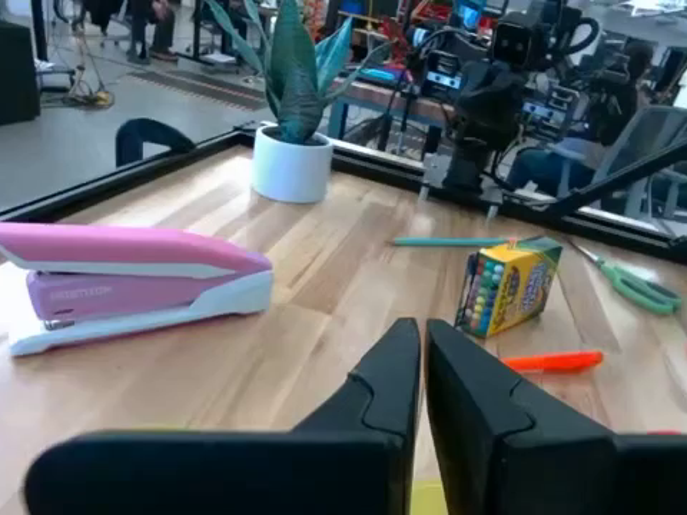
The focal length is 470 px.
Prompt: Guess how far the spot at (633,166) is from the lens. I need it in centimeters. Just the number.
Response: 63.1

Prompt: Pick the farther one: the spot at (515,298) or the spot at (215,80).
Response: spot at (215,80)

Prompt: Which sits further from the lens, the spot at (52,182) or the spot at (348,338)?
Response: spot at (52,182)

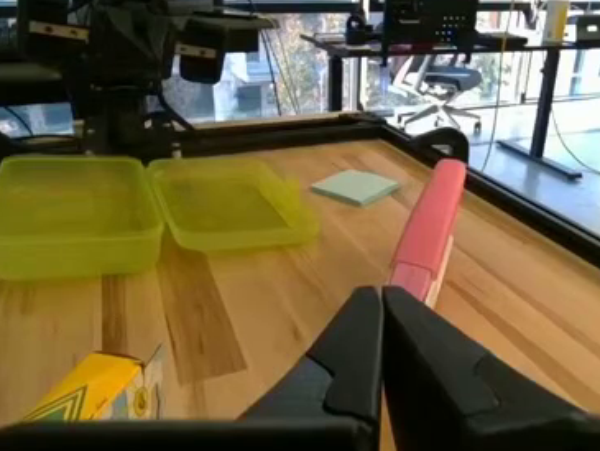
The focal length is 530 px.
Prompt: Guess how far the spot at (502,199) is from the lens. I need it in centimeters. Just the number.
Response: 57.8

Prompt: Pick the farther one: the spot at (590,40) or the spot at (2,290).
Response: spot at (590,40)

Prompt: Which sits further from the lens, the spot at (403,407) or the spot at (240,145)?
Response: spot at (240,145)

